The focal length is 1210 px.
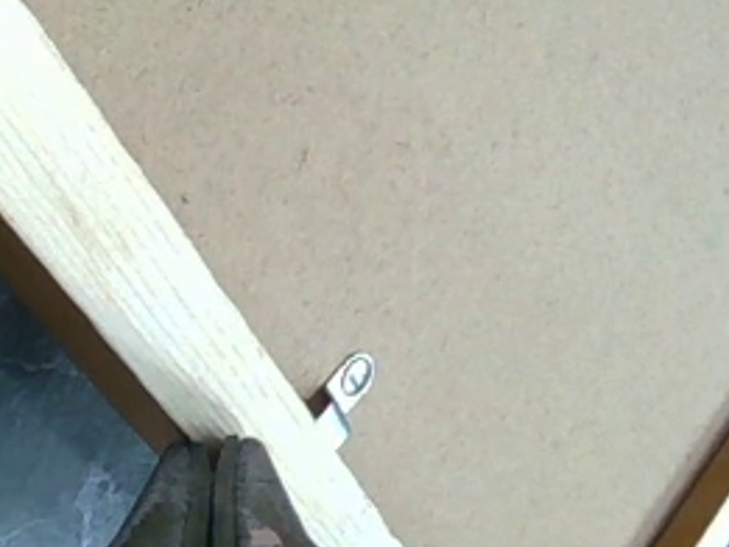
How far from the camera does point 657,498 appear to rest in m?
0.27

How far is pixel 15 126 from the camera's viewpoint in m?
0.11

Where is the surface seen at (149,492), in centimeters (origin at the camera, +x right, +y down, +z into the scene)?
(-2.2, 2.2, 11.9)

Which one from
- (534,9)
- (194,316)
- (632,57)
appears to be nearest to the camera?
(194,316)

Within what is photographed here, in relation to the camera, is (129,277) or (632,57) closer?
(129,277)

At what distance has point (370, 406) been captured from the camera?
18.6 cm

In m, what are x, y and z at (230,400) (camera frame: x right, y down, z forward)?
(-0.016, 0.015, 0.143)

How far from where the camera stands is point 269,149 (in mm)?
154

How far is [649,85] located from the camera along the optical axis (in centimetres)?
21.9

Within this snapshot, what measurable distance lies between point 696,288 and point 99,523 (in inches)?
5.67

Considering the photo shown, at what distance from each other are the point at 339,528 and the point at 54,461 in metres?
0.04

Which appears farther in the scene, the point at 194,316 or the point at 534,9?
the point at 534,9

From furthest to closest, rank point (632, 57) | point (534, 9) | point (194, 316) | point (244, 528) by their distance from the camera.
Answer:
point (632, 57), point (534, 9), point (194, 316), point (244, 528)

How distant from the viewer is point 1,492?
0.15m

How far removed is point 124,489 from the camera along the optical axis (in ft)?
0.54

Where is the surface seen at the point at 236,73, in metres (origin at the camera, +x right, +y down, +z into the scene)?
(-0.016, -0.024, 0.146)

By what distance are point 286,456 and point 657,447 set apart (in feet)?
0.44

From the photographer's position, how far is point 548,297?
0.706ft

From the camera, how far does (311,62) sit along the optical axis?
0.15 metres

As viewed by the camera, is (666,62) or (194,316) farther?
(666,62)

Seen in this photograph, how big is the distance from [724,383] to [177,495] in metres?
0.19

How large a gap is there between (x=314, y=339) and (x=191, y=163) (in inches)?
1.47
